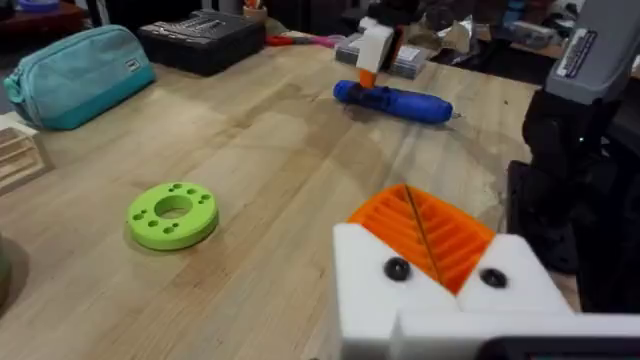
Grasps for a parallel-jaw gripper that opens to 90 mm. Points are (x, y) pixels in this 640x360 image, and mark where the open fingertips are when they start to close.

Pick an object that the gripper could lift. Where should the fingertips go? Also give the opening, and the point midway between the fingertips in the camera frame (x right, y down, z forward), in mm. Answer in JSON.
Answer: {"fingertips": [[117, 243], [177, 215]], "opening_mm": 62, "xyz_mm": [-173, 46, 375]}

